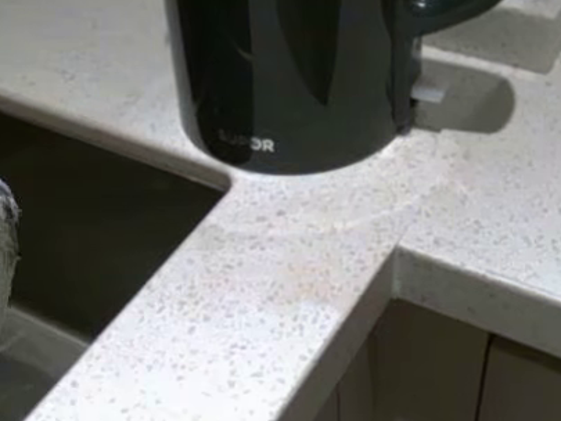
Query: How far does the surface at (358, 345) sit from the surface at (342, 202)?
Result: Roughly 76 millimetres.
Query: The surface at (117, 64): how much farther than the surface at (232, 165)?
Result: Roughly 75 millimetres.
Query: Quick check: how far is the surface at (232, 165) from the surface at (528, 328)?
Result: About 180 millimetres.
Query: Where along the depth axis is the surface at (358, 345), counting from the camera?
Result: Maybe 442 millimetres.
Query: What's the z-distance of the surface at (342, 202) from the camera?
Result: About 471 millimetres from the camera.
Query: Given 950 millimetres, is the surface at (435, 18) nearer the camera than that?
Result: Yes.
